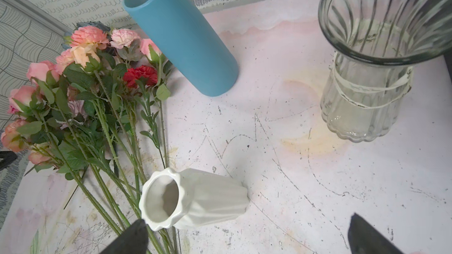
the white ribbed vase seen at x=190, y=199 left-right relation to gripper ... left
claw alignment to the tall blue vase seen at x=159, y=5 ... left: 10.9 cm, up: 8.3 cm
TCP advance needed to reach the tall blue vase seen at x=159, y=5 ... 21.9 cm
